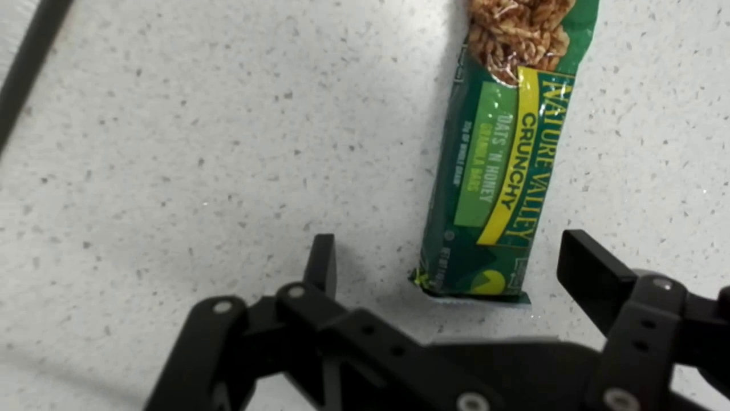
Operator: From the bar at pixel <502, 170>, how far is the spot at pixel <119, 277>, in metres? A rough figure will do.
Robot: ~0.15 metres.
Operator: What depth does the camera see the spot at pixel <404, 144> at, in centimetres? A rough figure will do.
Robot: ~17 centimetres.
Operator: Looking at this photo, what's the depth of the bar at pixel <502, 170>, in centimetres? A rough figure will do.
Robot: ~15 centimetres.
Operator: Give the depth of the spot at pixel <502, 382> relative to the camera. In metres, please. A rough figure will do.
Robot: ~0.08 metres.
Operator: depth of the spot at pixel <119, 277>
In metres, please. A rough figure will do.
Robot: ~0.16 metres.
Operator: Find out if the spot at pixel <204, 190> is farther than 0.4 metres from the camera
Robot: No.
